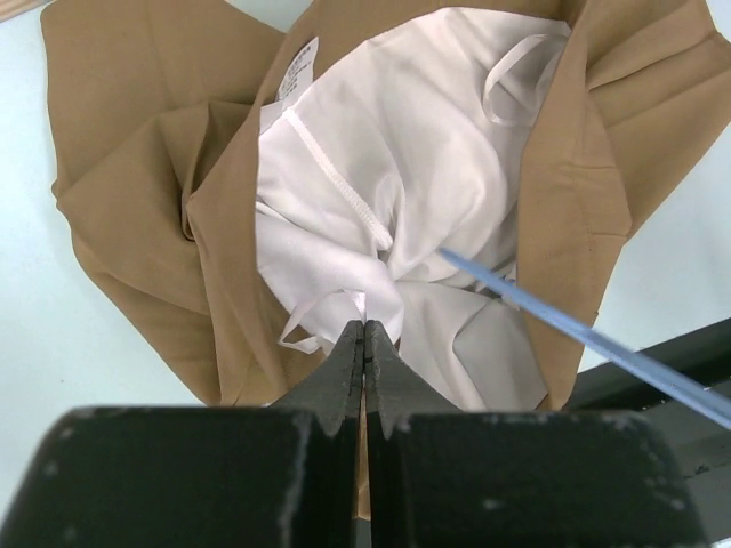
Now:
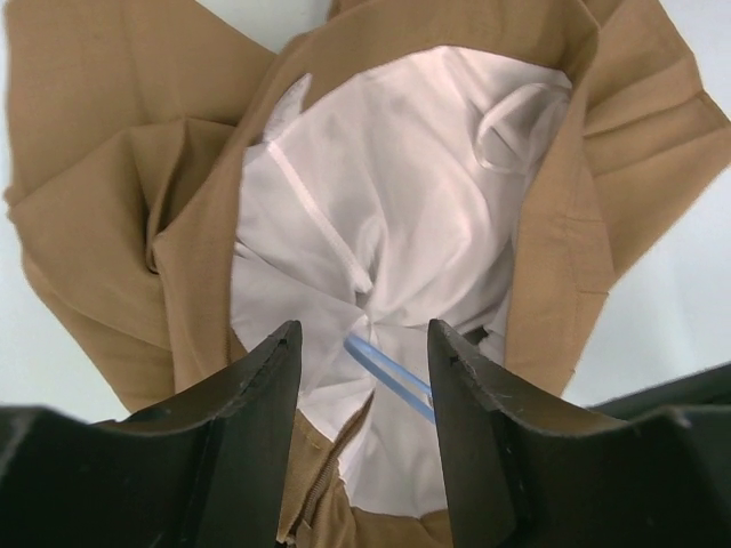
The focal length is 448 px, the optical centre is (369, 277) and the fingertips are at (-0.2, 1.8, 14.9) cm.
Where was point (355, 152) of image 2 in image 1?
[367, 115]
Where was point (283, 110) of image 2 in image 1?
[296, 74]
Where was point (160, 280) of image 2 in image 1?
[196, 245]
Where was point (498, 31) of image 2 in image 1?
out of view
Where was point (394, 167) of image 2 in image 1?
[406, 127]
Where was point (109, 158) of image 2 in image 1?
[142, 143]
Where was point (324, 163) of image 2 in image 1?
[339, 127]
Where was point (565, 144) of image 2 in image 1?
[563, 93]
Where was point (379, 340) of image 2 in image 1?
[403, 296]
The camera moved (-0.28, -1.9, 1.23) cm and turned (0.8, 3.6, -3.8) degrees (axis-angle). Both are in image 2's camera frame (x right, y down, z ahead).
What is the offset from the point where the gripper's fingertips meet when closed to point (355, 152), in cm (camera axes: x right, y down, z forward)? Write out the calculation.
In image 1: (367, 115)
Lens distortion: small
Corrected for the turn = (367, 115) rotated by (-0.8, -3.6, 3.8) degrees = (349, 121)
Parallax in y = 121 - 152 = -31 px
Pixels from centre = 121 - 277 = -156 px
Depth = (focal length * move down - pixels from centre * move ahead) / parallax = (448 * (-1.9) - (-156) * 1.23) / (-31) = (-851.2 - (-191.88)) / (-31) = -659.32 / (-31) = 21.3 cm
Right of the camera = (x - centre x) * depth / focal length = (355 - 369) * 21.3 / 448 = -0.7 cm
Down from the camera = (y - centre y) * depth / focal length = (152 - 277) * 21.3 / 448 = -5.9 cm
Offset = (right, down, depth) - fingertips = (-0.7, -5.9, 21.3) - (-0.2, 1.8, 14.9) = (-0.5, -7.7, 6.4) cm
If I closed now, would that point be between the fingertips? no
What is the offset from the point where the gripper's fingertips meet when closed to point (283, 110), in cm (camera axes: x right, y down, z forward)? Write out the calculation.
In image 1: (296, 74)
Lens distortion: small
Corrected for the turn = (296, 74) rotated by (-0.8, -3.6, 3.8) degrees = (281, 74)
Parallax in y = 74 - 110 = -36 px
Pixels from centre = 74 - 277 = -203 px
Depth = (focal length * move down - pixels from centre * move ahead) / parallax = (448 * (-1.9) - (-203) * 1.23) / (-36) = (-851.2 - (-249.69)) / (-36) = -601.51 / (-36) = 16.7 cm
Right of the camera = (x - centre x) * depth / focal length = (283 - 369) * 16.7 / 448 = -3.2 cm
Down from the camera = (y - centre y) * depth / focal length = (110 - 277) * 16.7 / 448 = -6.2 cm
Offset = (right, down, depth) - fingertips = (-3.2, -6.2, 16.7) - (-0.2, 1.8, 14.9) = (-3.0, -8.0, 1.8) cm
If I closed now, would that point be between the fingertips? no
